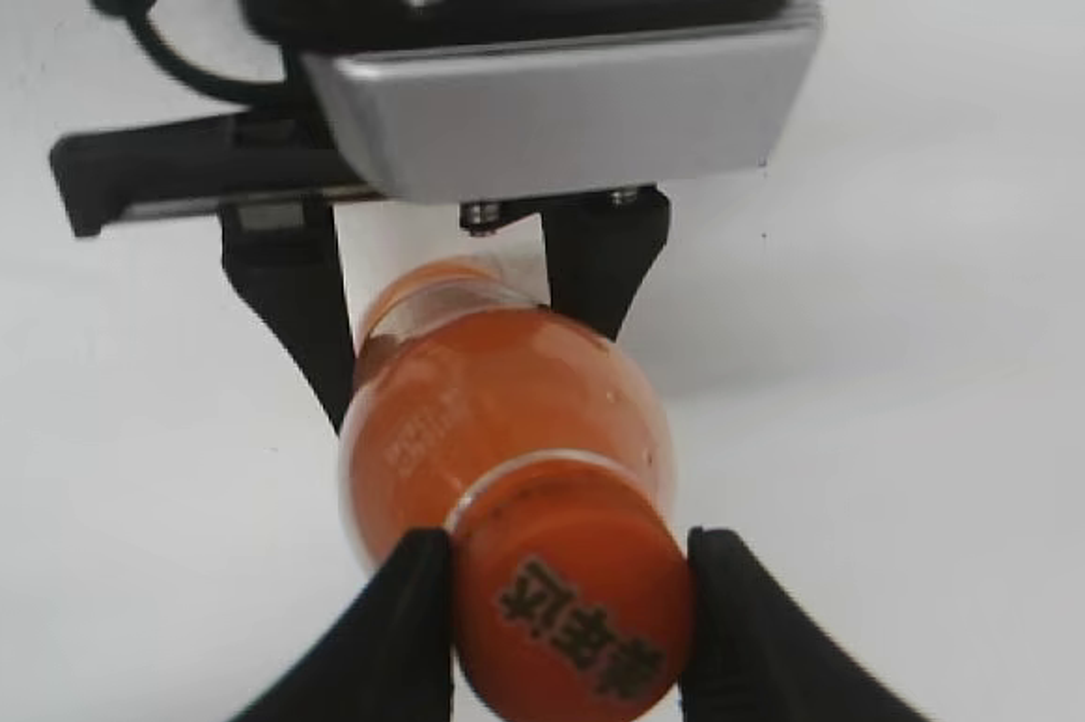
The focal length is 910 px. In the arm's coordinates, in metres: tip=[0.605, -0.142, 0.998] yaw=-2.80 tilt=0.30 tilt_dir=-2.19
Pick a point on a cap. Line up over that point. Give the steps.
Cap: at (574, 625)
Spot straight below the gripper: (572, 605)
Gap right in the picture ~ -0.004 m
Gap up in the picture ~ 0.005 m, ignoring height (the point only appears below the landing spot because of the viewpoint)
Picture right, in the arm's axes = (cos(yaw), sin(yaw)) = (cos(-2.80), sin(-2.80)) = (-0.942, -0.335)
Picture up, in the arm's axes = (-sin(yaw), cos(yaw)) = (0.335, -0.942)
Move = gap right * picture right + gap up * picture up = -0.004 * (-0.942, -0.335) + 0.005 * (0.335, -0.942) = (0.005, -0.003) m
Target = tip + move = (0.605, -0.142) + (0.005, -0.003) = (0.610, -0.145) m
Length of the move = sqrt(0.005**2 + (-0.003)**2) = 0.006 m
Lined up before moving (within 0.02 m)? 0.006 < 0.02, so yes
